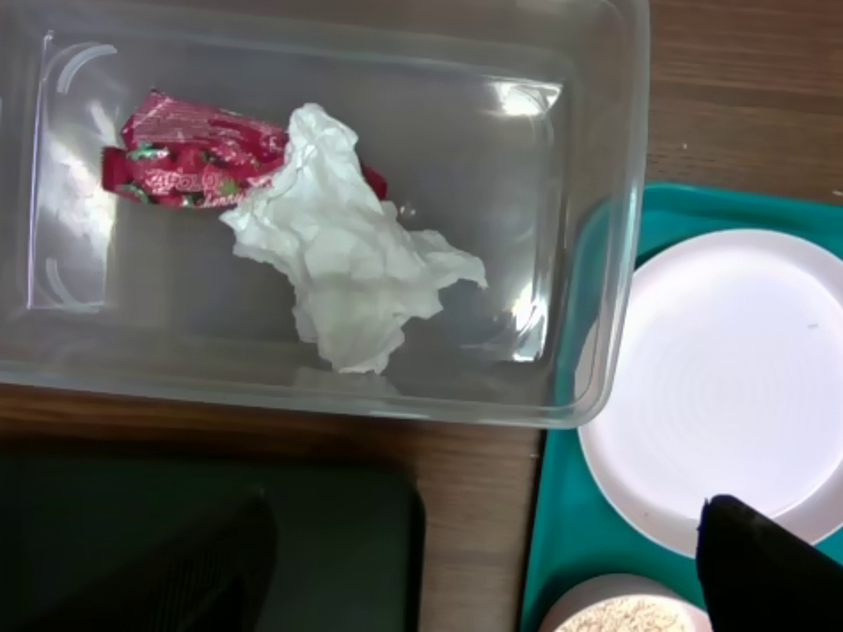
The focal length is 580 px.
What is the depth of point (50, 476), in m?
0.321
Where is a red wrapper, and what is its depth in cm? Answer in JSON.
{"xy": [201, 153], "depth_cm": 27.5}
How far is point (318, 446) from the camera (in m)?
0.330
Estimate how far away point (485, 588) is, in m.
0.340
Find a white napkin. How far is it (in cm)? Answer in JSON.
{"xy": [368, 270], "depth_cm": 28.4}
